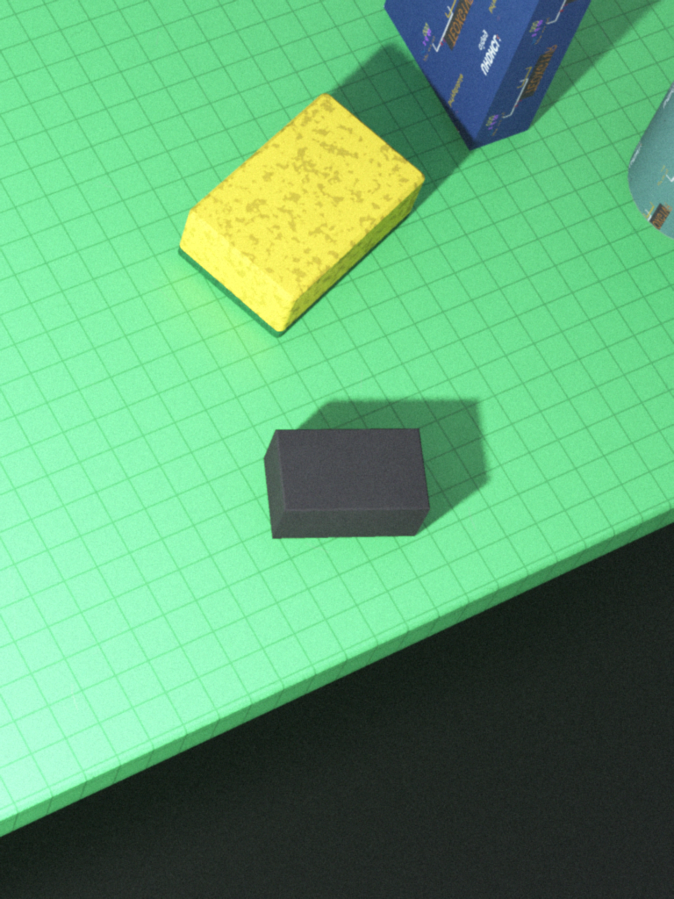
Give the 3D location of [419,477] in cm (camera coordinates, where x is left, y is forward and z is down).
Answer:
(-3.9, 122.2, 1.3)

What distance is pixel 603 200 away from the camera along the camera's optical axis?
135.2 centimetres

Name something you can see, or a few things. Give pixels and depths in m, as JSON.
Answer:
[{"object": "box", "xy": [346, 483], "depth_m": 1.212}]

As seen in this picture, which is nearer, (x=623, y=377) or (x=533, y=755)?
(x=623, y=377)

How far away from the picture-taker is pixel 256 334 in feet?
4.183

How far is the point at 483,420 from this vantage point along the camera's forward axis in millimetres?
1280

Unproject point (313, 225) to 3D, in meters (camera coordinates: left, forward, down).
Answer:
(0.011, 1.262, -0.108)

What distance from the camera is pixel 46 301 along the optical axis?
4.132 feet

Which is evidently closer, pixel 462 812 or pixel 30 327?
pixel 30 327

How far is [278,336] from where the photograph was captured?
1274mm

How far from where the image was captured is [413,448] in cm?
122.8

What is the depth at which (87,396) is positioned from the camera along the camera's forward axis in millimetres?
1242

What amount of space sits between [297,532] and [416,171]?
7.69 inches

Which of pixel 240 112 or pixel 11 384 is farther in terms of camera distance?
pixel 240 112

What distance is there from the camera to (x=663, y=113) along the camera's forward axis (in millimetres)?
1303

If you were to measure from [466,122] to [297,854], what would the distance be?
2.305 ft

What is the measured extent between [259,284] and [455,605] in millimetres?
179

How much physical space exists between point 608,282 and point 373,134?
14.4 cm
